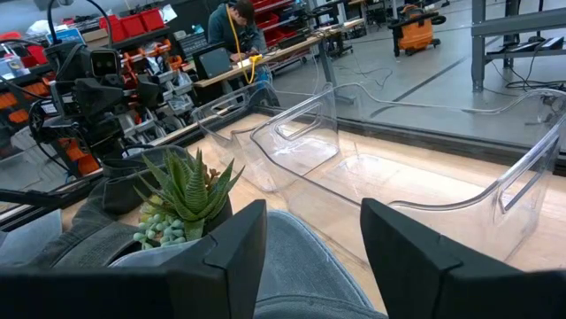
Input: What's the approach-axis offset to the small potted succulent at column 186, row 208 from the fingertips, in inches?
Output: 6.0
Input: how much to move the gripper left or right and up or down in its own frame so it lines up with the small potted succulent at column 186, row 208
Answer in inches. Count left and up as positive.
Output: (+4.3, -3.5)
